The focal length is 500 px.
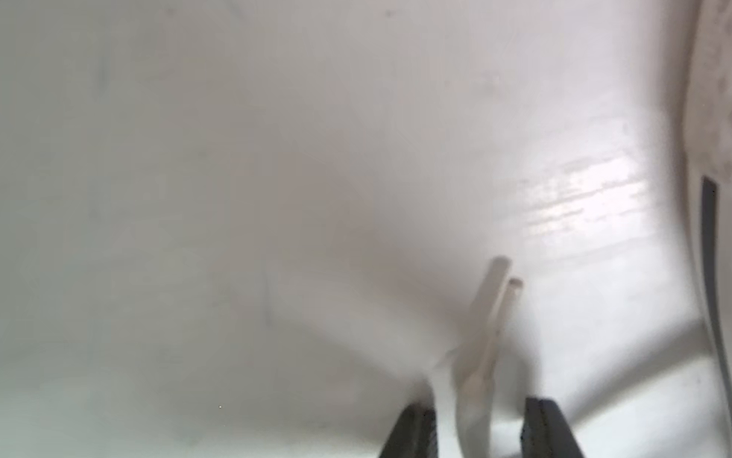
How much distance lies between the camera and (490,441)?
10.1cm

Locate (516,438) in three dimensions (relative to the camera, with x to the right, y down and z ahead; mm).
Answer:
(31, 39, 103)

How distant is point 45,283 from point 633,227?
3.52 inches

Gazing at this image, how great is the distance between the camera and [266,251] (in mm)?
82

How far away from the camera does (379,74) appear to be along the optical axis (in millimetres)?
67

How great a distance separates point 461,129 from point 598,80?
0.021 m

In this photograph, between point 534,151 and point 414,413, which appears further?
point 414,413

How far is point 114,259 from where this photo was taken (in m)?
0.084

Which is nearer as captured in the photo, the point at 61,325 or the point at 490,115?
the point at 490,115

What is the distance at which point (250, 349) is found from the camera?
9.3 centimetres

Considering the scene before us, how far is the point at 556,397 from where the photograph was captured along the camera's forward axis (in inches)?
3.91

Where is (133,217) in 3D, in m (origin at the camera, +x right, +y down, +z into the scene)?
(-0.031, -0.003, 0.080)

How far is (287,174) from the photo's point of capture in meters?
0.076

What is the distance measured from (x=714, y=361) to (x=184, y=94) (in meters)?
0.104

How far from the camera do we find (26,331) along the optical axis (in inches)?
3.57

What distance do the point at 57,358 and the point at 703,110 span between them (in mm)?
101

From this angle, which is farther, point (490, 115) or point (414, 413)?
point (414, 413)

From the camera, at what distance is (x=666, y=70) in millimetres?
64

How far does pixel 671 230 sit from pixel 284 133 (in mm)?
65

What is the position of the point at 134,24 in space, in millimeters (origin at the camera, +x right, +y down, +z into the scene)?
(-27, -24, 66)

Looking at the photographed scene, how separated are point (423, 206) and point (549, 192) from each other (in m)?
0.020
